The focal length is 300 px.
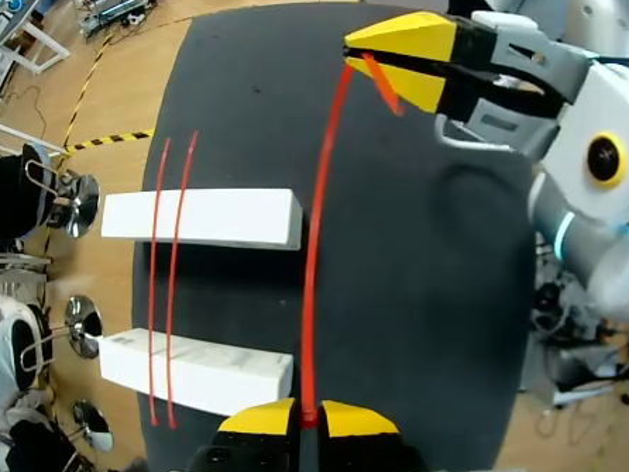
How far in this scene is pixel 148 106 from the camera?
1.402m

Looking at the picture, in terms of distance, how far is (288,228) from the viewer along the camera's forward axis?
0.333 metres

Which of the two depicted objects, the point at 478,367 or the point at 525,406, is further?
the point at 525,406

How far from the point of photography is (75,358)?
4.194ft

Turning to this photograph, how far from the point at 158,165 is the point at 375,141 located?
374 millimetres

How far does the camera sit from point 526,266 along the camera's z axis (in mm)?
406

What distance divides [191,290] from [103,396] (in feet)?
5.054

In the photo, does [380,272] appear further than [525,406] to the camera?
No

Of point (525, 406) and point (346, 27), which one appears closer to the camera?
point (346, 27)

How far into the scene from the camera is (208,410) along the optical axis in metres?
0.310

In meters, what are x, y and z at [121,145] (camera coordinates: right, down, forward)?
(-1.076, -0.547, 1.388)

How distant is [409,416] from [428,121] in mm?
480

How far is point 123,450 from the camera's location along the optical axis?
1182 millimetres

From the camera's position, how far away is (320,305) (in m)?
0.426

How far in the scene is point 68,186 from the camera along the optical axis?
4.039 ft

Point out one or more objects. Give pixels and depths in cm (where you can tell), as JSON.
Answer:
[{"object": "blocks", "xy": [199, 369], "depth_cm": 31.8}, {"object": "red tape", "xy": [315, 248]}]

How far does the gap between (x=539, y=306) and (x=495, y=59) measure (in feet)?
4.233

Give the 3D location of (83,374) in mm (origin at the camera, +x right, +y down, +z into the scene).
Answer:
(-1407, 781, 1261)
